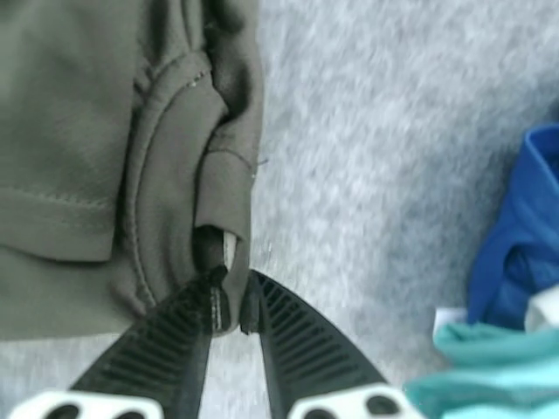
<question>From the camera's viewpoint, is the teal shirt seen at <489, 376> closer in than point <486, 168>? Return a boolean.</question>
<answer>true</answer>
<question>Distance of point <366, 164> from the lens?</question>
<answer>Point <366, 164> sits about 147 mm away.</answer>
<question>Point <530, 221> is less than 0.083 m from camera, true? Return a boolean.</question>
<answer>false</answer>
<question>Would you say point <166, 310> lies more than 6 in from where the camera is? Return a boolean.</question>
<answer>false</answer>
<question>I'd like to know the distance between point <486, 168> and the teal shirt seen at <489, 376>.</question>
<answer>73 mm</answer>
